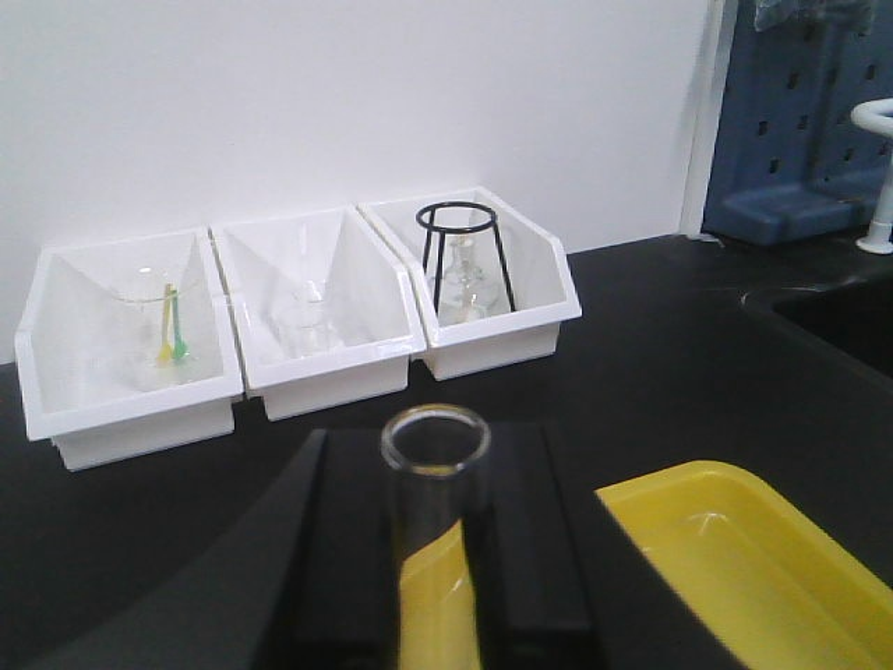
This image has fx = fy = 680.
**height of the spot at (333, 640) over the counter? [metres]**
0.304 m.

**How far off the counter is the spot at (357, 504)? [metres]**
0.301 m.

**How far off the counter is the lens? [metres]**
0.368 m.

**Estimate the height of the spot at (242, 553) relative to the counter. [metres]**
0.307 m.

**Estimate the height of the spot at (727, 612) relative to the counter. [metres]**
0.000 m.

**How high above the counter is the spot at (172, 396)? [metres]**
0.064 m.

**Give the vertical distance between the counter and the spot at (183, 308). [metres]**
0.082 m.

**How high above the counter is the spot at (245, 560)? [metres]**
0.307 m.

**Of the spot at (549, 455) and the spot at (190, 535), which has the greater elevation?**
The spot at (549, 455).

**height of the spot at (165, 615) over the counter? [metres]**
0.310 m.

